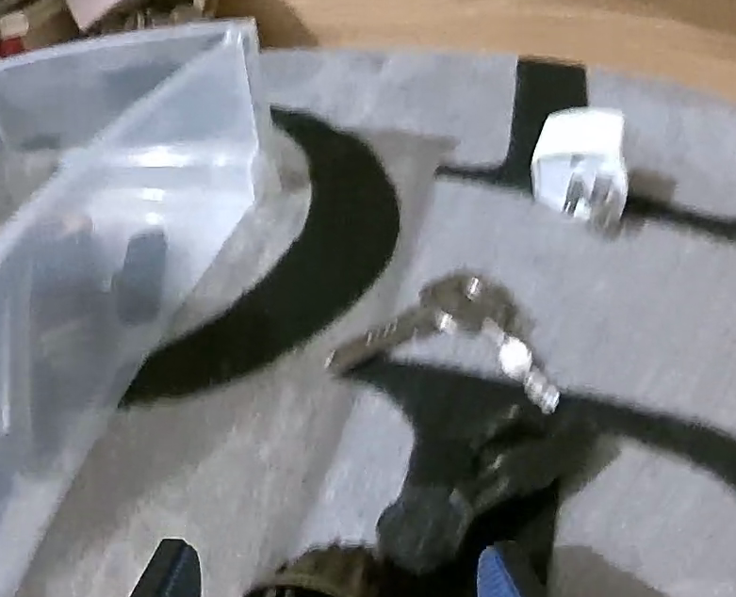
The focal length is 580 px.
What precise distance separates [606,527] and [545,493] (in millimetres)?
19

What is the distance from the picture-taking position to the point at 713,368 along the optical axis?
0.167 meters

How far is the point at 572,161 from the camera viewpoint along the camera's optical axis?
0.213 meters

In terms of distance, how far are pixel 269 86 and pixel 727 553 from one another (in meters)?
0.324

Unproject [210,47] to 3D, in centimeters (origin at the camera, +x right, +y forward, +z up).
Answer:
(-5.8, 20.5, 10.0)

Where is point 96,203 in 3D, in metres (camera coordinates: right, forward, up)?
(-0.072, 0.145, 0.028)

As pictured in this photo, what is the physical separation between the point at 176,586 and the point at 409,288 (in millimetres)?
132

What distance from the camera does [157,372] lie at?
0.179 metres

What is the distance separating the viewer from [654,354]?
17.2cm

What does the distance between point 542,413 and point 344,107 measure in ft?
0.680

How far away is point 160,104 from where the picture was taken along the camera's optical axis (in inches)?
6.51

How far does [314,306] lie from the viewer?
196mm

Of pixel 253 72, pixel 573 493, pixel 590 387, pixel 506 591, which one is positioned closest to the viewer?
pixel 506 591

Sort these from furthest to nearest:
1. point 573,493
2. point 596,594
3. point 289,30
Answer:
point 289,30
point 573,493
point 596,594

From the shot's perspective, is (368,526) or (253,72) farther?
(253,72)

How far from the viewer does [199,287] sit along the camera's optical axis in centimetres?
20.8

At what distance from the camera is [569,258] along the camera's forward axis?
0.208m

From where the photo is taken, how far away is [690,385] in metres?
0.163

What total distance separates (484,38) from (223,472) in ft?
1.155

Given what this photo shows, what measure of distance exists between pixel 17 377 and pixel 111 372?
4.3cm

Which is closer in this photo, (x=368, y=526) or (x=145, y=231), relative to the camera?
(x=368, y=526)

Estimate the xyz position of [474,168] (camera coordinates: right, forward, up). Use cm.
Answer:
(4.7, 25.4, 5.9)

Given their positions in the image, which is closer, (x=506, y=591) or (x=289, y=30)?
(x=506, y=591)
